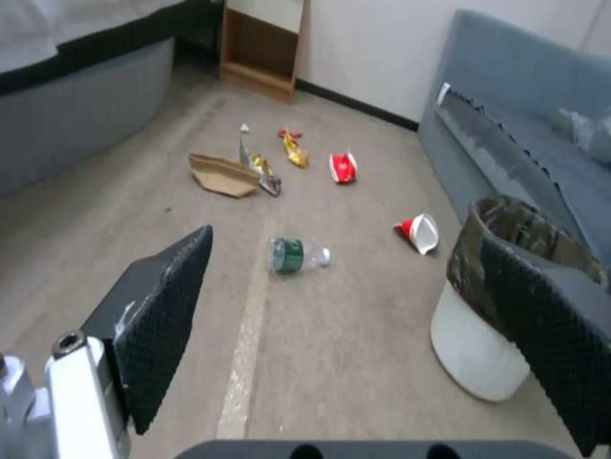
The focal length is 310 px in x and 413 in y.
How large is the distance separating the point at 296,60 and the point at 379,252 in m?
0.978

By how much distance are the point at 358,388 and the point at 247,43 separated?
5.237 feet

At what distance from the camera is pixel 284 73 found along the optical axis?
1771 mm

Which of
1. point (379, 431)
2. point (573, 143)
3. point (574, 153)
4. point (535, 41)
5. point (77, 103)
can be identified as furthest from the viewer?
point (535, 41)

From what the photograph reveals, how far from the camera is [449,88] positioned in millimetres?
1511

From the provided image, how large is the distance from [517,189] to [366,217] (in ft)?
1.452

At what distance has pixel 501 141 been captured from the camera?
1029 mm

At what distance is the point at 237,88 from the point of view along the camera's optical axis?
1575 mm

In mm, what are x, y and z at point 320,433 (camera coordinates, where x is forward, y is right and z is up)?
(505, 24, -244)

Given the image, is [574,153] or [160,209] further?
[574,153]

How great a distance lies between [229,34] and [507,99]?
1491 millimetres

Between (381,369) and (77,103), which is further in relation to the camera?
(77,103)

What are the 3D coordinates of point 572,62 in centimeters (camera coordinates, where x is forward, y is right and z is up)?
(155.8, 134.3, 64.1)

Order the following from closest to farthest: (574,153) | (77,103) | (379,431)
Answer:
(379,431) → (77,103) → (574,153)

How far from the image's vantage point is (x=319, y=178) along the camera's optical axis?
1143 mm

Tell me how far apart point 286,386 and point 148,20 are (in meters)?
0.905

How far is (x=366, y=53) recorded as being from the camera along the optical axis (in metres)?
1.808

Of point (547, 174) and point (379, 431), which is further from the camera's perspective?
point (547, 174)

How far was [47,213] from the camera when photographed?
66.0 cm

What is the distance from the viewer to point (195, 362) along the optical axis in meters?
0.524

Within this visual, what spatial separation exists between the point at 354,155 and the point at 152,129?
822 mm

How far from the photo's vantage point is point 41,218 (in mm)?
644

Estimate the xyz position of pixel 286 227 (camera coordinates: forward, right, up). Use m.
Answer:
(0.877, -0.055, 0.011)
